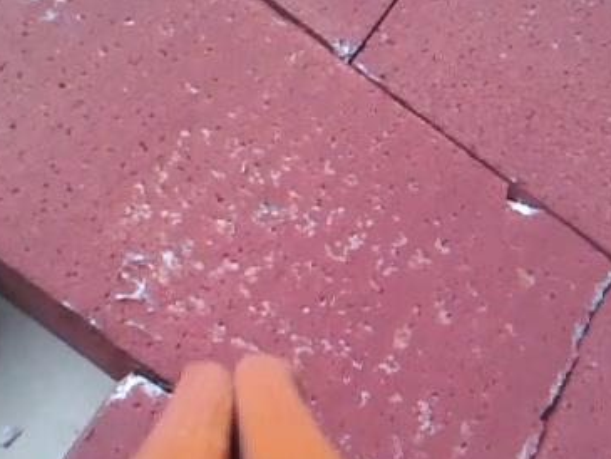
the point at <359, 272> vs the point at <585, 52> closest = point at <359, 272>
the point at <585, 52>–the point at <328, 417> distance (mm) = 162
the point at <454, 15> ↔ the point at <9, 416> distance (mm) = 198
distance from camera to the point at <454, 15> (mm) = 289
